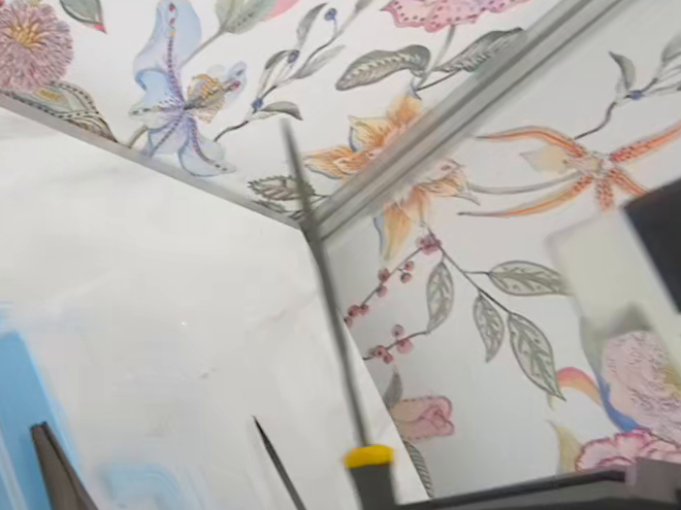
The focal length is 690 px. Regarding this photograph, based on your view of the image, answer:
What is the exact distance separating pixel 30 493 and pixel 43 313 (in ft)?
0.604

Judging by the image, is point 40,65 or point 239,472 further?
point 40,65

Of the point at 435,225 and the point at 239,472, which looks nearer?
the point at 239,472

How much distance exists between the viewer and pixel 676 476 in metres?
0.238

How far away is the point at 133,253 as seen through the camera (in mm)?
538

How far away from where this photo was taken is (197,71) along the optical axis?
0.636 metres

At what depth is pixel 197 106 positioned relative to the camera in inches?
26.36

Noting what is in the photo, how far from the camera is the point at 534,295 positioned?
0.791m

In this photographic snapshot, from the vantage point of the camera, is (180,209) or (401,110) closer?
(180,209)

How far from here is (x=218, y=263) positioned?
0.639 meters

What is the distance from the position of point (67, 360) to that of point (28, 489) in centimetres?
16.8

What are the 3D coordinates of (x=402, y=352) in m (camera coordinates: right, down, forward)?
(0.059, 0.105, 0.846)

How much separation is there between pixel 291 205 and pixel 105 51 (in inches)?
14.13

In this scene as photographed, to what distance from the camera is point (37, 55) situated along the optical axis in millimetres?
535

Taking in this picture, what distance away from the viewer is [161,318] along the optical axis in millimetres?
519

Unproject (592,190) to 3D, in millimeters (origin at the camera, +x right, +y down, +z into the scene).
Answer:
(230, -58, 788)

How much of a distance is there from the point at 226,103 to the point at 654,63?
0.411m

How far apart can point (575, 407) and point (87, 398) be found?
1.655 feet

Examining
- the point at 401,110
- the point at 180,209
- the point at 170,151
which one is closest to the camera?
the point at 180,209

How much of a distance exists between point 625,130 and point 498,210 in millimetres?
131

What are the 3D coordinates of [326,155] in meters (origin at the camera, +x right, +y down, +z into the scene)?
(-0.025, -0.107, 0.833)

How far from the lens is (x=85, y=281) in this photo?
46.6 centimetres

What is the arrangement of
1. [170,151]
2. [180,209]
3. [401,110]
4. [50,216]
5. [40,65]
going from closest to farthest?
[50,216] < [40,65] < [180,209] < [170,151] < [401,110]
